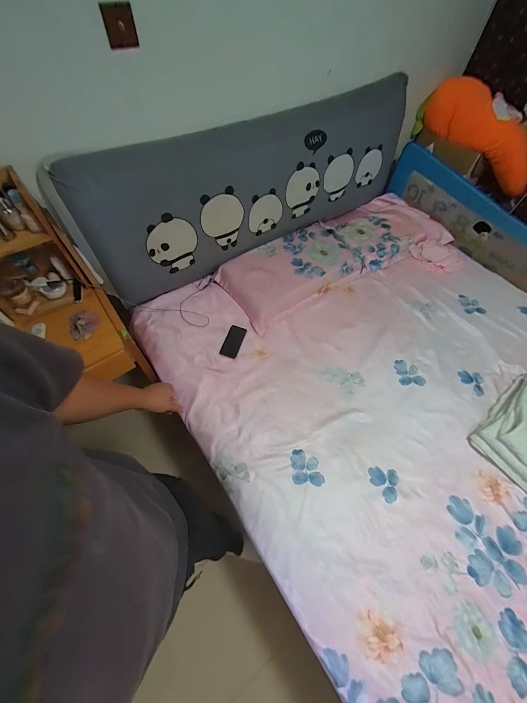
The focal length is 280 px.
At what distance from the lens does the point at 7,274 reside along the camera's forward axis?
1028 millimetres

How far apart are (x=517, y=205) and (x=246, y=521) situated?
7.691ft

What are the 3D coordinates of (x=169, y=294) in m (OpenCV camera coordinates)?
(-0.463, -0.281, 1.386)

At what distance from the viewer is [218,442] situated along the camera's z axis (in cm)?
105.3

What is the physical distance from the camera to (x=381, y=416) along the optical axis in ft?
3.69

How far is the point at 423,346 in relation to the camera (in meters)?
1.30

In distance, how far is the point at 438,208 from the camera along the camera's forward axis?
166.9cm

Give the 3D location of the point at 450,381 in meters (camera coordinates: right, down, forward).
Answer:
(0.795, 0.127, 1.204)

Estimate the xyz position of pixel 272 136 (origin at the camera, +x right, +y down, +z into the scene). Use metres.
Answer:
(0.035, -0.877, 1.152)

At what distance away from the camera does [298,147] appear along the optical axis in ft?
4.13

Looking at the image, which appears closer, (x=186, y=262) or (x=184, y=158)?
(x=184, y=158)

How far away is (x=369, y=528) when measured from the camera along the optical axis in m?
0.92

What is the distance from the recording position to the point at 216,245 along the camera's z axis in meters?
1.34

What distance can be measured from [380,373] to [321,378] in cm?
26.0

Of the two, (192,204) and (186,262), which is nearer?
(192,204)

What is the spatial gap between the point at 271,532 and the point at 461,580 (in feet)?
1.94

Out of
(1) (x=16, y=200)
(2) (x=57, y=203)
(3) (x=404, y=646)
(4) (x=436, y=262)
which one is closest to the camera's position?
(3) (x=404, y=646)

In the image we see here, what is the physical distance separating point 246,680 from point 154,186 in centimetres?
186.4

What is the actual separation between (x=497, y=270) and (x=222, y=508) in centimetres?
188.1

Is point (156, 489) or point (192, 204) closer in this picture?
point (156, 489)

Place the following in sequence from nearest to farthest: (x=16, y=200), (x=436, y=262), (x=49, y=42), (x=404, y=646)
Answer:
(x=49, y=42) → (x=404, y=646) → (x=16, y=200) → (x=436, y=262)

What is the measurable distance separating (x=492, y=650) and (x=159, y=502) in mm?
1026

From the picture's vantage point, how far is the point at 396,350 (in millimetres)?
1273
